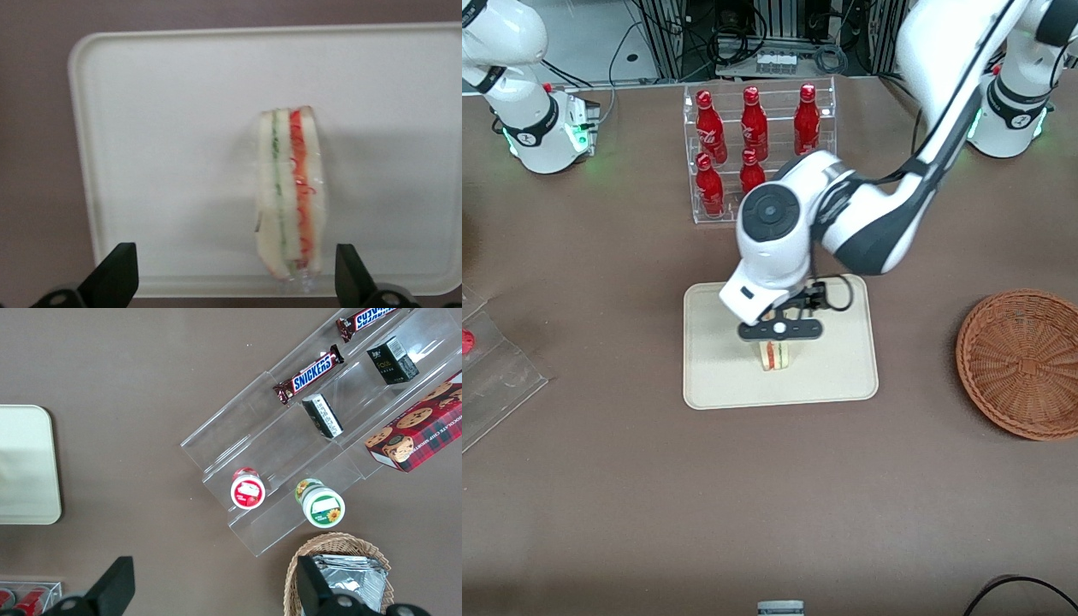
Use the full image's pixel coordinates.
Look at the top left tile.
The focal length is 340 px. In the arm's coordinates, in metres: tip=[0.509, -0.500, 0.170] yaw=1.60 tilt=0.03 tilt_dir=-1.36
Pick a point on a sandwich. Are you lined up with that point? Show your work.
Sandwich: at (288, 197)
Where the gripper would land: (256, 165)
Gap right in the image ≈ 0.028 m
Gap up in the image ≈ -0.005 m
Image right, in the arm's axes = (cos(yaw), sin(yaw)) = (cos(1.60), sin(1.60)) = (-0.029, 1.000)
Image up, in the arm's axes = (-sin(yaw), cos(yaw)) = (-1.000, -0.029)
Move = gap right × image right + gap up × image up = 0.028 × (-0.029, 1.000) + (-0.005) × (-1.000, -0.029) = (0.004, 0.028) m
New position = tip + move = (0.509, -0.500) + (0.004, 0.028) = (0.513, -0.472) m
Length of the move = √(0.004² + 0.028²) = 0.028 m
Lined up (within 0.02 m)? 0.028 ≥ 0.02, so no
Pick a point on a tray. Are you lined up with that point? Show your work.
Tray: at (157, 144)
Where the gripper would land: (256, 165)
Gap right in the image ≈ -0.094 m
Gap up in the image ≈ 0.020 m
Image right, in the arm's axes = (cos(yaw), sin(yaw)) = (cos(1.60), sin(1.60)) = (-0.029, 1.000)
Image up, in the arm's axes = (-sin(yaw), cos(yaw)) = (-1.000, -0.029)
Move = gap right × image right + gap up × image up = -0.094 × (-0.029, 1.000) + 0.020 × (-1.000, -0.029) = (-0.017, -0.095) m
New position = tip + move = (0.509, -0.500) + (-0.017, -0.095) = (0.492, -0.595) m
Length of the move = √((-0.017)² + (-0.095)²) = 0.097 m
Lined up (within 0.02 m)? 0.097 ≥ 0.02, so no
